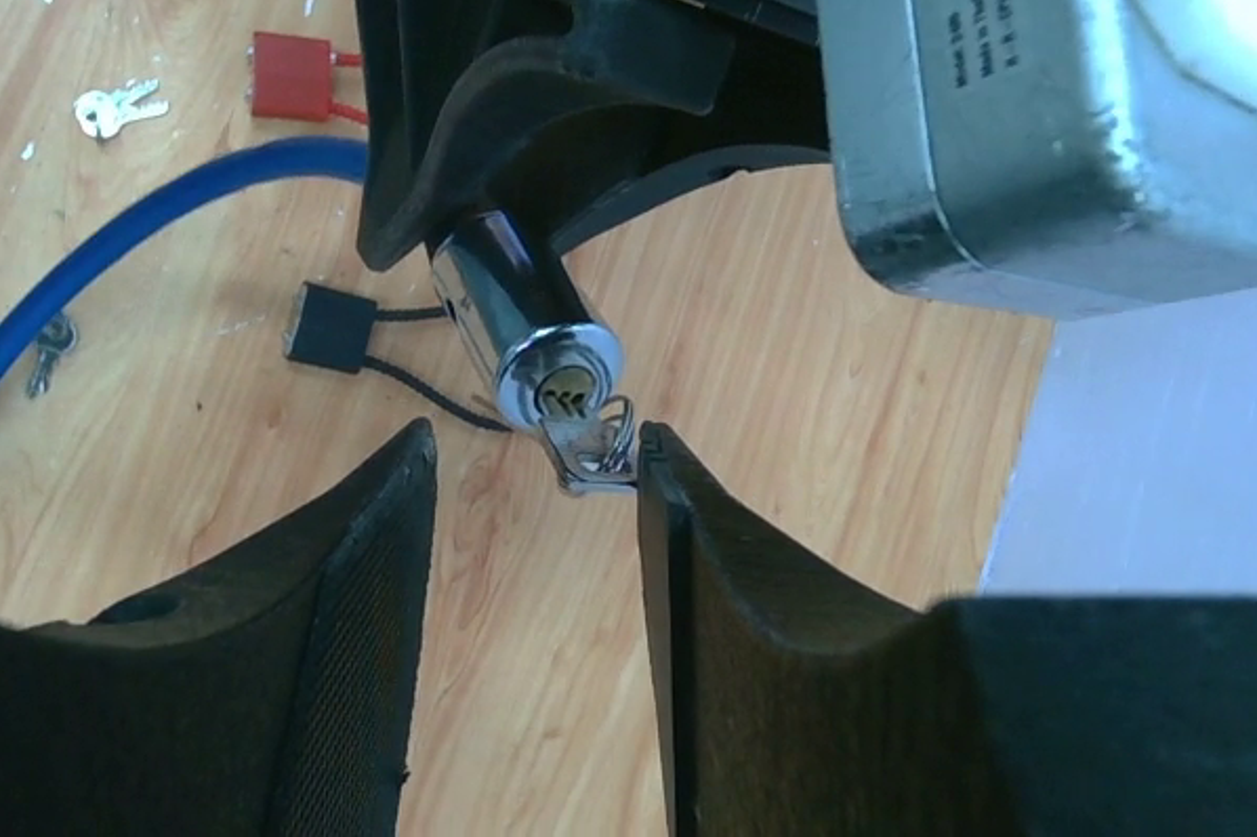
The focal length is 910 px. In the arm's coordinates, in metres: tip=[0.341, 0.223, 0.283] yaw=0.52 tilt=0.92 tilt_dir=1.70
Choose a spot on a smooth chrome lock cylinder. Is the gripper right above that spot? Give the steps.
Smooth chrome lock cylinder: pixel (543, 352)
Going straight down, the gripper lands at: (510, 434)
Gap right in the image ≈ 0.004 m
Gap up in the image ≈ 0.015 m
Image right, in the arm's axes = (cos(yaw), sin(yaw)) = (cos(0.52), sin(0.52)) = (0.868, 0.497)
Image up, in the arm's axes = (-sin(yaw), cos(yaw)) = (-0.497, 0.868)
Move = gap right × image right + gap up × image up = 0.004 × (0.868, 0.497) + 0.015 × (-0.497, 0.868) = (-0.004, 0.015) m
New position = tip + move = (0.341, 0.223) + (-0.004, 0.015) = (0.337, 0.238) m
Distance to move = √((-0.004)² + 0.015²) = 0.016 m
Lined up (within 0.02 m)? 0.016 < 0.02, so yes
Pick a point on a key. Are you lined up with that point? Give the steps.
Key: pixel (55, 343)
Going straight down, the gripper lands at: (510, 434)
Gap right in the image ≈ -0.086 m
Gap up in the image ≈ 0.003 m
Image right, in the arm's axes = (cos(yaw), sin(yaw)) = (cos(0.52), sin(0.52)) = (0.868, 0.497)
Image up, in the arm's axes = (-sin(yaw), cos(yaw)) = (-0.497, 0.868)
Move = gap right × image right + gap up × image up = -0.086 × (0.868, 0.497) + 0.003 × (-0.497, 0.868) = (-0.076, -0.040) m
New position = tip + move = (0.341, 0.223) + (-0.076, -0.040) = (0.265, 0.183) m
Distance to move = √((-0.076)² + (-0.040)²) = 0.086 m
Lined up (within 0.02 m)? 0.086 ≥ 0.02, so no
